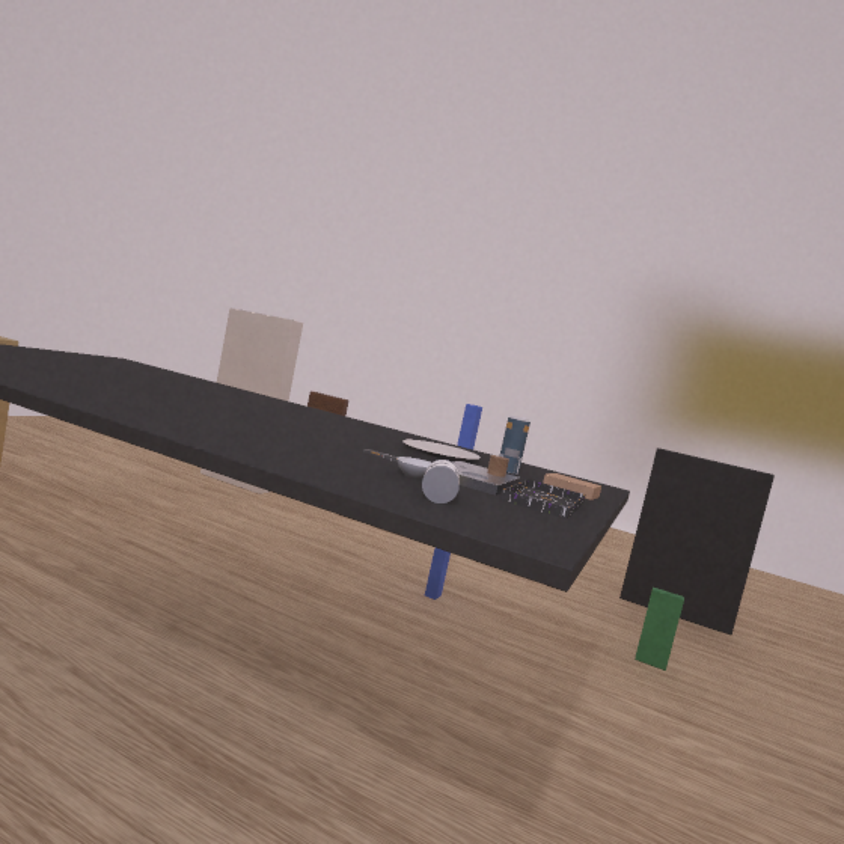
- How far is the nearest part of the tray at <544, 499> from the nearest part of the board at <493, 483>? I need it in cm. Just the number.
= 1.4
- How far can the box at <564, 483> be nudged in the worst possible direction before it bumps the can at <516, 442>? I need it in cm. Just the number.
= 7.6
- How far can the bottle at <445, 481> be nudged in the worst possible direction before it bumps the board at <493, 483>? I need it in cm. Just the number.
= 8.2
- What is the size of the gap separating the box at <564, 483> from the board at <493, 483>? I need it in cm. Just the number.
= 9.8
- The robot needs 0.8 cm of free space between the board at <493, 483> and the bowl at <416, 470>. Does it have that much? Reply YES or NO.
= YES
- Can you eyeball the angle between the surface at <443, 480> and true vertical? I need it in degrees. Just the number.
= 0
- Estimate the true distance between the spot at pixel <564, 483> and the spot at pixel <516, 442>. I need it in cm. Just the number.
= 14.9
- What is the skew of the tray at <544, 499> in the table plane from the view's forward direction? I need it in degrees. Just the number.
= 22
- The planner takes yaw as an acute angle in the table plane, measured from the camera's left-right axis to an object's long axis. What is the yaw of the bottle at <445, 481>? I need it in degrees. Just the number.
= 86
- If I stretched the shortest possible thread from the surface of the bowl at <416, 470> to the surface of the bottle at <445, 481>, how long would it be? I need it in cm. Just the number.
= 2.6
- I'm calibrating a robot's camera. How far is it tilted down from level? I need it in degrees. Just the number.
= 5
